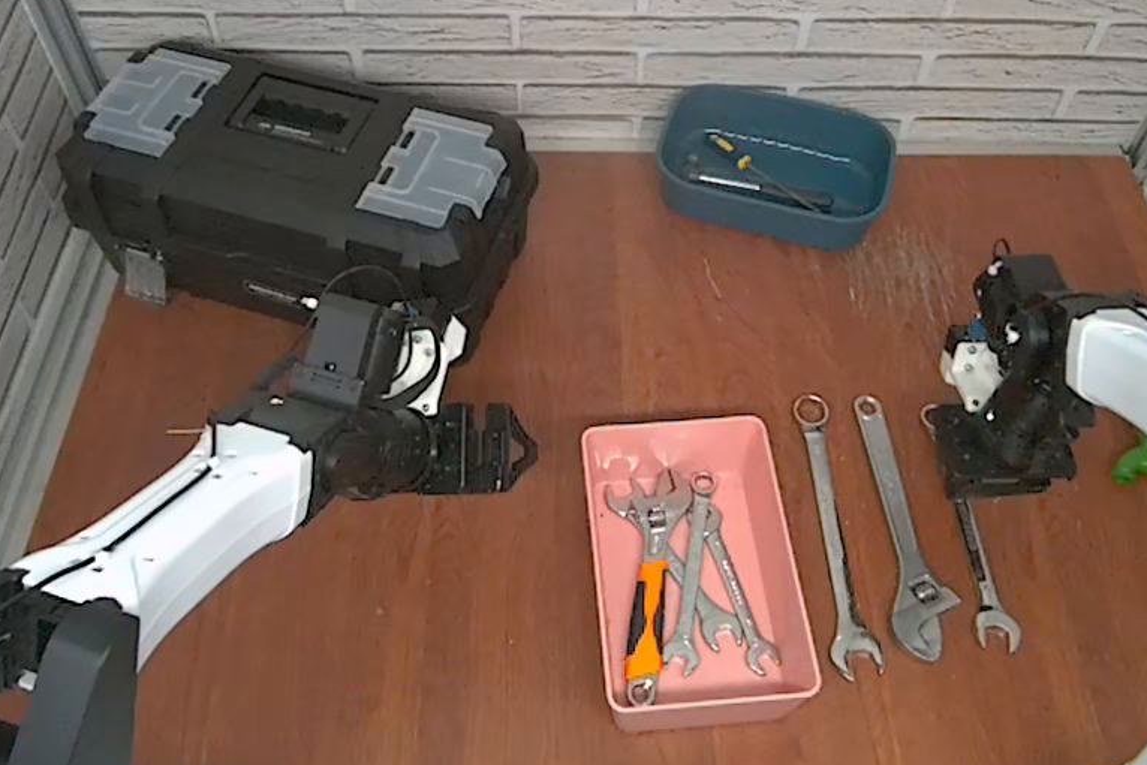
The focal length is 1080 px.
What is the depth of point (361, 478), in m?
0.687
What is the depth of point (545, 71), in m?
1.190
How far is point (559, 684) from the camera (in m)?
0.857
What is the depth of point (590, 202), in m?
1.192
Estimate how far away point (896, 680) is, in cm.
85.9
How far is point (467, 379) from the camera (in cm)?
104.3
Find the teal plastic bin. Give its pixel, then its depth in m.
(780, 165), 1.210 m
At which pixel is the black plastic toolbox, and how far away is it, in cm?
(352, 195), 94.2 cm
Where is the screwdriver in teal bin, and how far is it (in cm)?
(747, 162), 120.3 cm
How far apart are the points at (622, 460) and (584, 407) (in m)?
0.069
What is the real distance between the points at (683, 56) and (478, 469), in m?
0.566
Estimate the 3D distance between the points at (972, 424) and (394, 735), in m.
0.513
